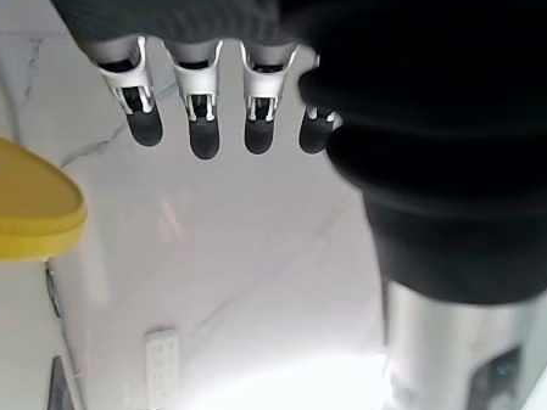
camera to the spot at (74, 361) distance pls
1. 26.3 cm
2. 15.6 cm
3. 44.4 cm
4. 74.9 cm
4
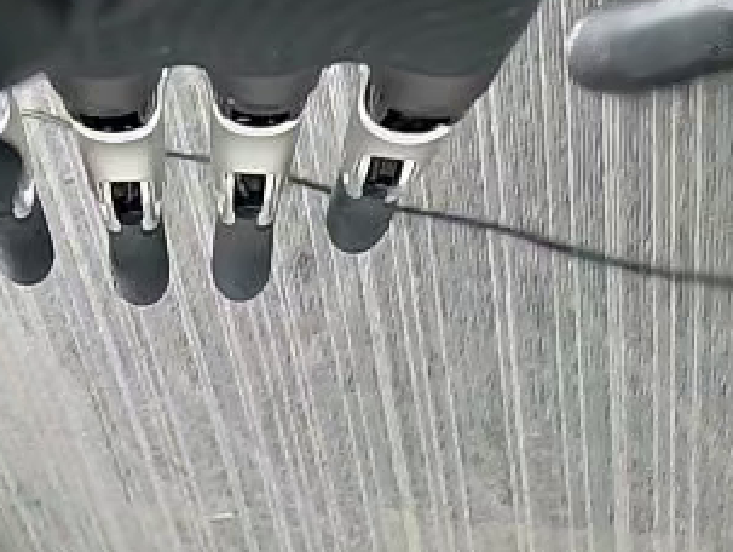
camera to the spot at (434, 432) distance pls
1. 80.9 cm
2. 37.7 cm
1
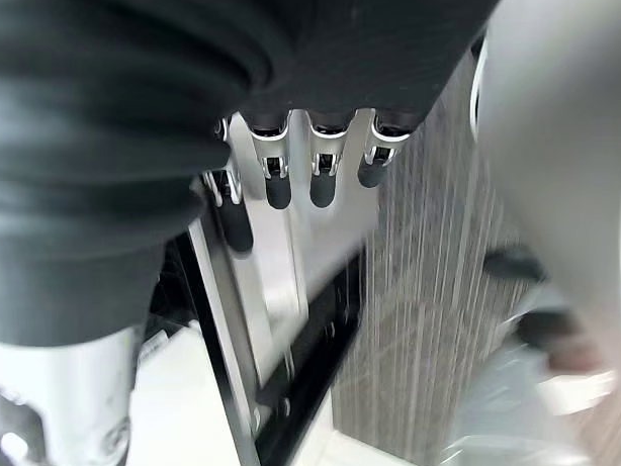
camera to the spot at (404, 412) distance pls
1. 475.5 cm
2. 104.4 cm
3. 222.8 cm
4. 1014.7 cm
2
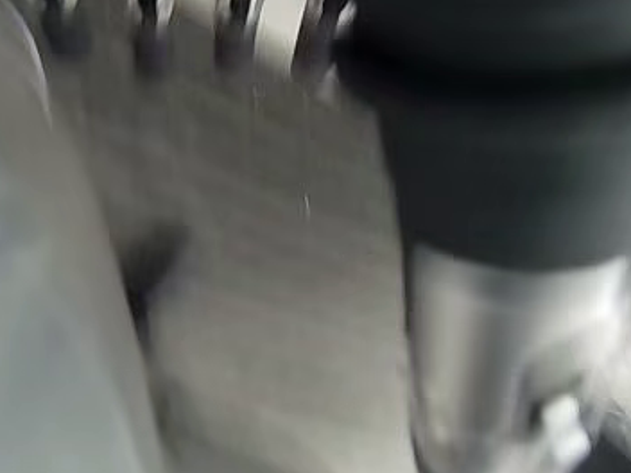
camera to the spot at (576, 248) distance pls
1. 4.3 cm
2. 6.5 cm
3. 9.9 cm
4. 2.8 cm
2
